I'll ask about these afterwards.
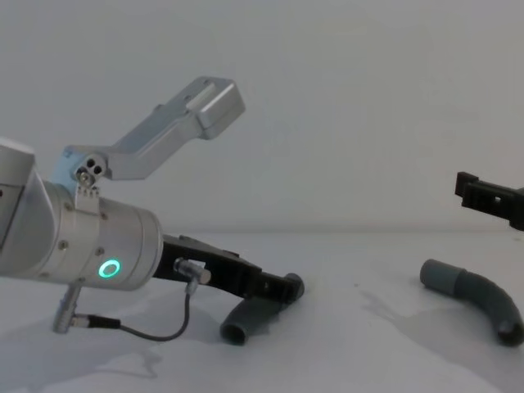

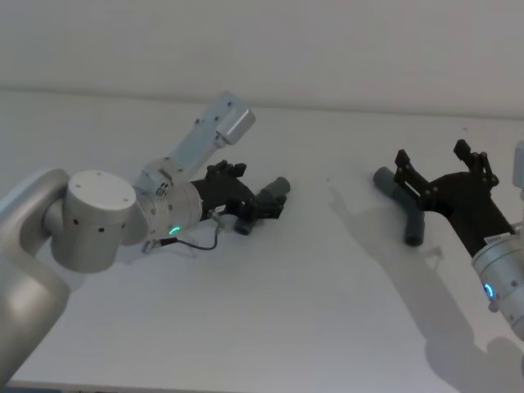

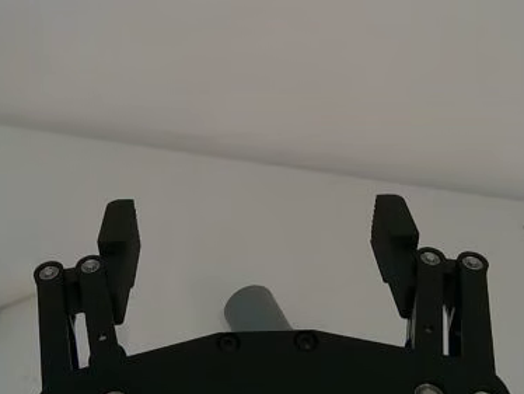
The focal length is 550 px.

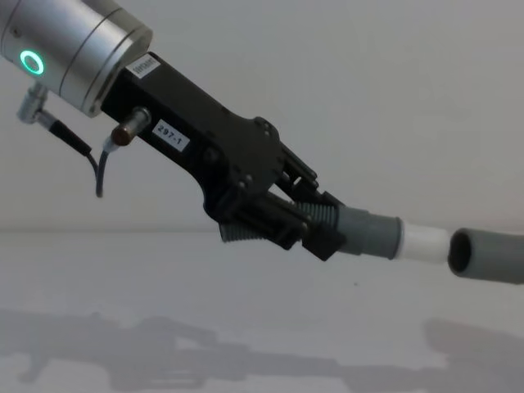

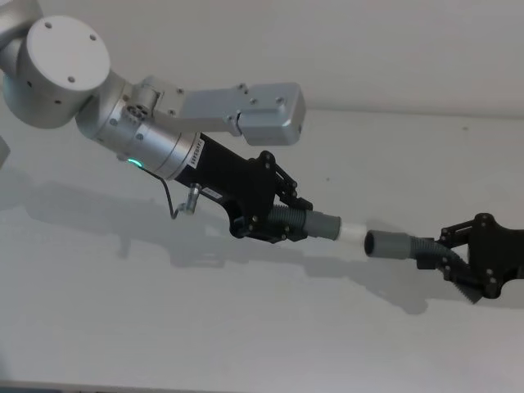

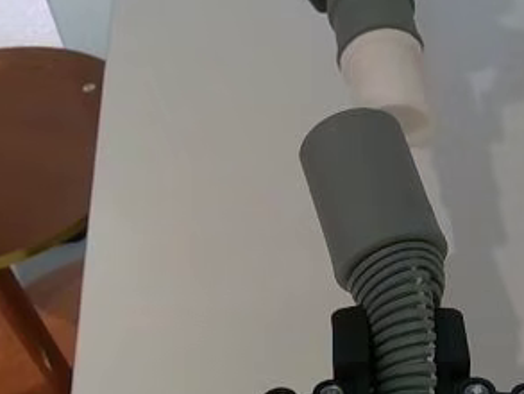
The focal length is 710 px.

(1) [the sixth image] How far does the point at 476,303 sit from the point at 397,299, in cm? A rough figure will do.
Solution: roughly 15 centimetres
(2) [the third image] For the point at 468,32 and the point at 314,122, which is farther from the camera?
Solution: the point at 314,122
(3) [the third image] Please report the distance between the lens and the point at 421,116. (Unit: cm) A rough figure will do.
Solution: roughly 39 centimetres
